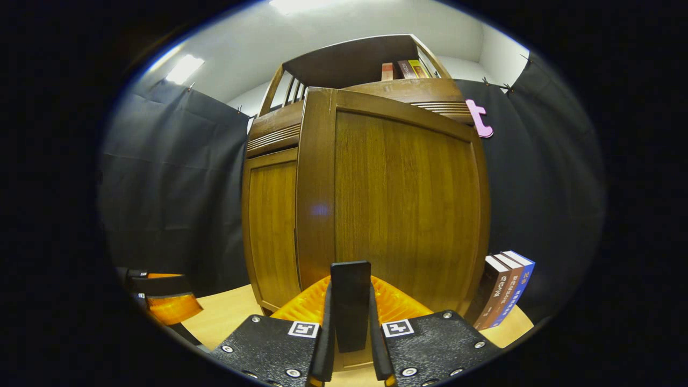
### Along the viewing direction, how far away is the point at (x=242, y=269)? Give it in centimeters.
99cm

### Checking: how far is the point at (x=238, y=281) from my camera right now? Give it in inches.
37in

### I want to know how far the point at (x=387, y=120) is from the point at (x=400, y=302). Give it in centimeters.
20cm

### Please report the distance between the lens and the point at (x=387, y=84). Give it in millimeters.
309mm

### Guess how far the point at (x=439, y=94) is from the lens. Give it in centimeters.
26cm

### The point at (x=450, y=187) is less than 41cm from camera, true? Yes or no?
Yes

